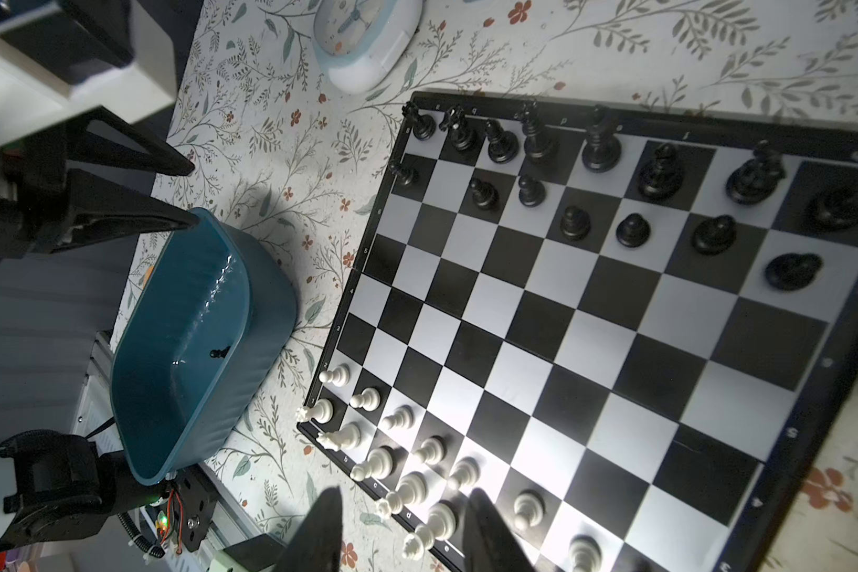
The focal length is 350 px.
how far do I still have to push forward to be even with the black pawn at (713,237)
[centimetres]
10.0 centimetres.
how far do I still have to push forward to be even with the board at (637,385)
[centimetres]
8.6 centimetres.
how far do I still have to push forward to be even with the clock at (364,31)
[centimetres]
30.5 centimetres.
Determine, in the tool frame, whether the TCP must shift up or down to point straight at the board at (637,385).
Down.
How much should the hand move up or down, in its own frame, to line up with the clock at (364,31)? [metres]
0.148 metres up.
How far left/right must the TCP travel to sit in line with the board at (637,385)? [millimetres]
125 millimetres to the right.
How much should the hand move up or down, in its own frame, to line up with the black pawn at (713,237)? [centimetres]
4.0 centimetres up.
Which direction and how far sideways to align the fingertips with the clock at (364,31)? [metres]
0.030 metres to the left.
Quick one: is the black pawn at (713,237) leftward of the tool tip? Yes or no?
No.
